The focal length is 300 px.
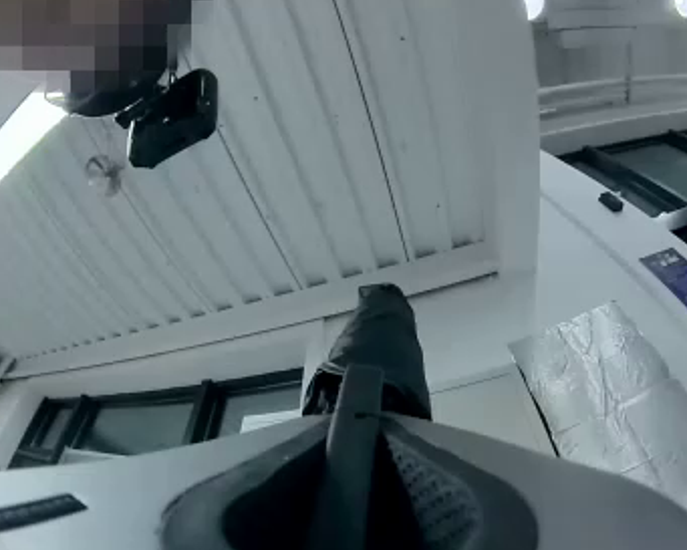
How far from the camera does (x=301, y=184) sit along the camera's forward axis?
157.1 centimetres

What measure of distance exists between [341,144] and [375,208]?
409 mm

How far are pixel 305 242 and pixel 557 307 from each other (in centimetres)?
144.6

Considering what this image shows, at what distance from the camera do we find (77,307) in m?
2.131

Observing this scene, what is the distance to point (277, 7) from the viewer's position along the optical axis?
1.045 metres

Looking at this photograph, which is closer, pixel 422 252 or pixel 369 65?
pixel 369 65

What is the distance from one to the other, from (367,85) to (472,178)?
2.435 feet

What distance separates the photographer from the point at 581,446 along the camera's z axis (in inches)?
23.76

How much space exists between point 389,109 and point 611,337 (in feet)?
4.328

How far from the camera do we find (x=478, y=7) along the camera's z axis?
0.854 metres

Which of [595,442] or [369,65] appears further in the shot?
[369,65]

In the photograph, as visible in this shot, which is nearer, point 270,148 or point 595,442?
point 595,442

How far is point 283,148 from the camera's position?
1448 millimetres

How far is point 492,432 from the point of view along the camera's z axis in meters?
0.693

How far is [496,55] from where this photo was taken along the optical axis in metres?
0.954

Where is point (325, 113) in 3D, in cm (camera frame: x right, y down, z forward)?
(-9.3, -77.5, 135.4)

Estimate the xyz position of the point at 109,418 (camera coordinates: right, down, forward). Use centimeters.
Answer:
(-213.4, 131.4, 227.5)
